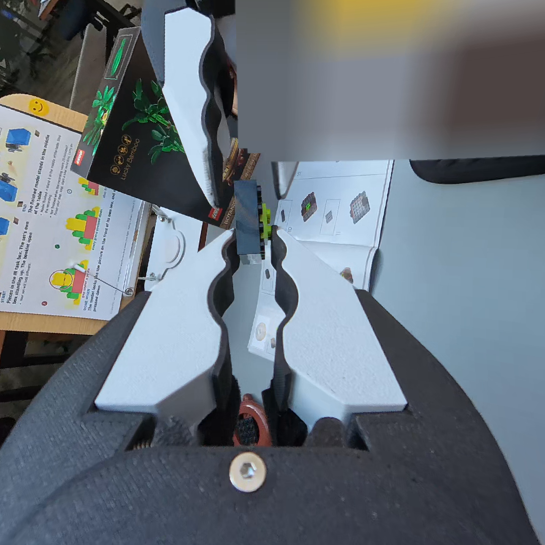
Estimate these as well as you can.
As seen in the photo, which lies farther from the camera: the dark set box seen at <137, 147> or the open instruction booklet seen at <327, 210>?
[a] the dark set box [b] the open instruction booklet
[b] the open instruction booklet
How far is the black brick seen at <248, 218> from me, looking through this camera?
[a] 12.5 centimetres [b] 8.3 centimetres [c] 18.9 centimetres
[a] 12.5 centimetres
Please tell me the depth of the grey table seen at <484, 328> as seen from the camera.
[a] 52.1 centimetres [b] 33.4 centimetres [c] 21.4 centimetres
[b] 33.4 centimetres
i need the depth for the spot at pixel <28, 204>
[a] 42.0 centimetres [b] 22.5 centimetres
[a] 42.0 centimetres
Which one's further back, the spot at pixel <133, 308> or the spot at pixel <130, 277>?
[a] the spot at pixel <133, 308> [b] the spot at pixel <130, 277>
[b] the spot at pixel <130, 277>
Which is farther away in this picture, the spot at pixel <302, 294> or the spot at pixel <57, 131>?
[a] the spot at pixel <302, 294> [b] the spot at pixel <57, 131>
[b] the spot at pixel <57, 131>
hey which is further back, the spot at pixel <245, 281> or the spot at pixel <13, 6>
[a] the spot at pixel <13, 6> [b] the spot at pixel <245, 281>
[a] the spot at pixel <13, 6>
